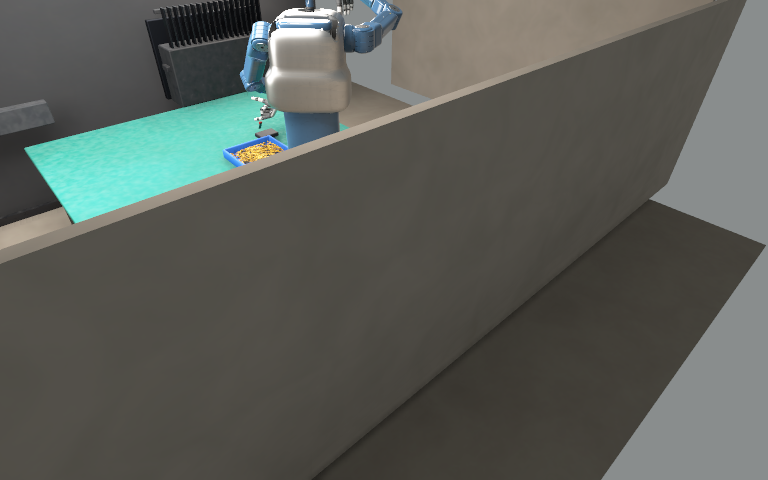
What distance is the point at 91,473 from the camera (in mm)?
1254

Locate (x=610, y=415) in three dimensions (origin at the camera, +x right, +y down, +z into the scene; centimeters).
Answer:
(117.6, 91.1, 242.8)

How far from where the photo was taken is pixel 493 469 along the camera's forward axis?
219.4cm

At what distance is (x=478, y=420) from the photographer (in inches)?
94.31

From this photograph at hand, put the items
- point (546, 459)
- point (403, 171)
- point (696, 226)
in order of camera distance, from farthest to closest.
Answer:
point (696, 226)
point (546, 459)
point (403, 171)

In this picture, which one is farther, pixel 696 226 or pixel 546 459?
pixel 696 226

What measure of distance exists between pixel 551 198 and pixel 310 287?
1626 mm

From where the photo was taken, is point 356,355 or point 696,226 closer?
point 356,355

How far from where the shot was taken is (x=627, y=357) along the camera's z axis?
273.2 cm

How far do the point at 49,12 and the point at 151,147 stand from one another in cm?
127.0

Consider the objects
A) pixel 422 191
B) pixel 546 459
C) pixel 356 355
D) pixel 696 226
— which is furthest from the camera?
pixel 696 226

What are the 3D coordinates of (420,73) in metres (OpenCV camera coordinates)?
(0.469, -2.140, 6.010)

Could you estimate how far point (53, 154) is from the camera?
3.13m

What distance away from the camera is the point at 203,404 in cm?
143.0

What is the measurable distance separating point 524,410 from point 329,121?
5.917ft

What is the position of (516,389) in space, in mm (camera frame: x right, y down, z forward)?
(722, 814, 2547)

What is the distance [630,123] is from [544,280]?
1.13 meters

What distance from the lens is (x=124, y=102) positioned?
12.943ft

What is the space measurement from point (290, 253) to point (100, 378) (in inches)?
22.35

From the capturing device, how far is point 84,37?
355.3cm

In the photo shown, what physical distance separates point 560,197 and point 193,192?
2155 millimetres

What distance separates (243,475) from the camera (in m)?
1.75

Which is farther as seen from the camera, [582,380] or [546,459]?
[582,380]
